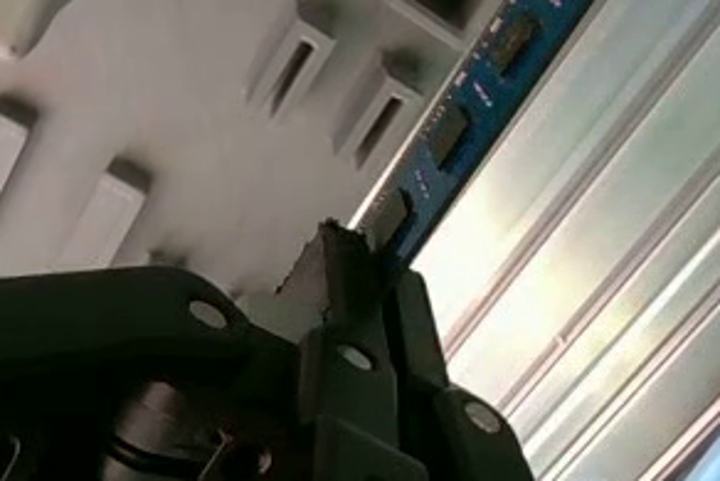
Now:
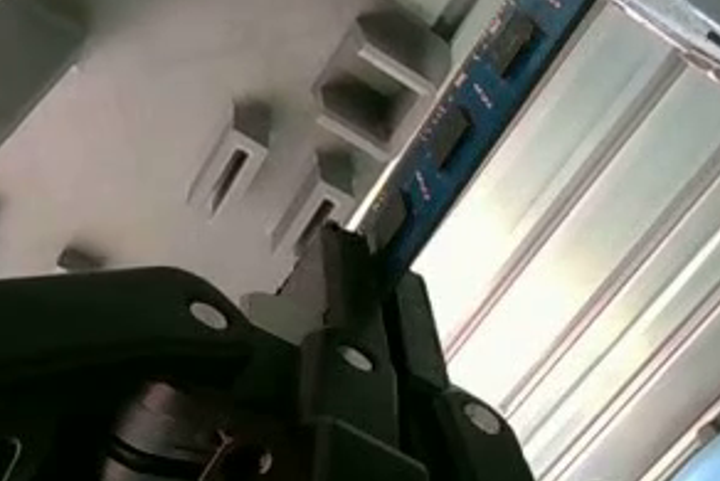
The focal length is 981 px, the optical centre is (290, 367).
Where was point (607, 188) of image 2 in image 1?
[682, 94]
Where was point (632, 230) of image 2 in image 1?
[706, 140]
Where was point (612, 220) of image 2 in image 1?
[686, 129]
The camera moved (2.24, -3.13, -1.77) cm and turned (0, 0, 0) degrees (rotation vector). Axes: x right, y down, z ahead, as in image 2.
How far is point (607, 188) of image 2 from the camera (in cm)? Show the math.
In image 1: (682, 94)
Lens distortion: small
Without the rotation = (682, 94) rotated by (0, 0, 0) degrees = (682, 94)
Disparity in y = 94 - 188 = -94 px
Pixels from centre = 94 - 367 = -273 px
Depth = (focal length * move down - pixels from centre * move ahead) / disparity = (981 * (-3.13) - (-273) * (-1.77)) / (-94) = (-3070.53 - 483.21) / (-94) = -3553.74 / (-94) = 37.8 cm
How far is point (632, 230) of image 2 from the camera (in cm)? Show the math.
In image 1: (706, 140)
Lens distortion: small
Without the rotation = (706, 140) rotated by (0, 0, 0) degrees = (706, 140)
Disparity in y = 140 - 230 = -90 px
Pixels from centre = 140 - 367 = -227 px
Depth = (focal length * move down - pixels from centre * move ahead) / disparity = (981 * (-3.13) - (-227) * (-1.77)) / (-90) = (-3070.53 - 401.79) / (-90) = -3472.32 / (-90) = 38.6 cm
